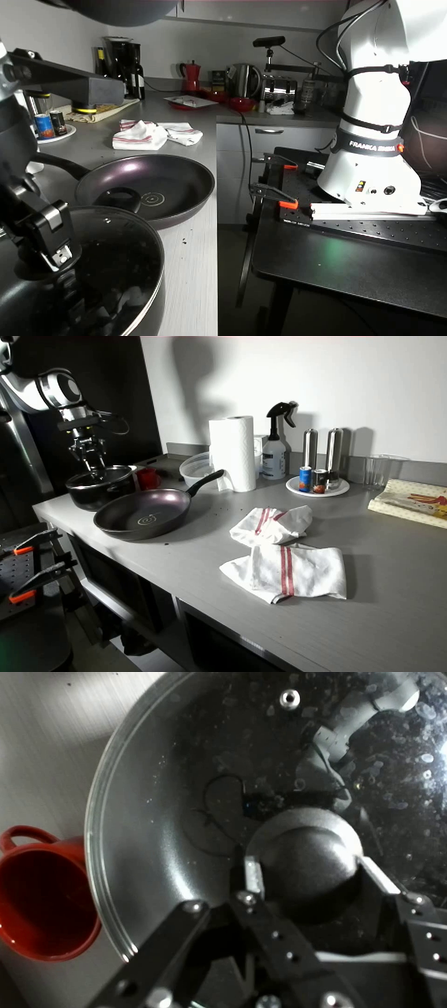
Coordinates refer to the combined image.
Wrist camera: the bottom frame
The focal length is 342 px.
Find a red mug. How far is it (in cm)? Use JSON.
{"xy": [44, 901], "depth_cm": 30.9}
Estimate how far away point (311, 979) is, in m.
0.078
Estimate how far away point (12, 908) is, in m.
0.277
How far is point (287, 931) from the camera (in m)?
0.099
